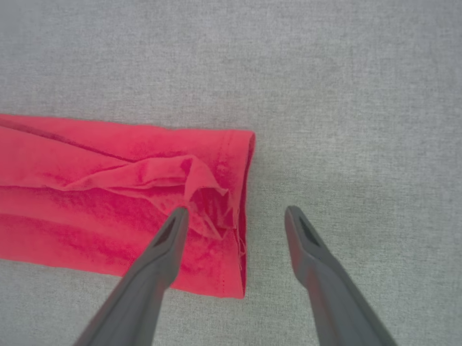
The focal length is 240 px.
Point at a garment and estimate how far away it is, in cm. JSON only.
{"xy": [43, 192], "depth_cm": 16.7}
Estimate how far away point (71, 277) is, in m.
0.180
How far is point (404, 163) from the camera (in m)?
0.155
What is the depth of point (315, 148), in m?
0.161
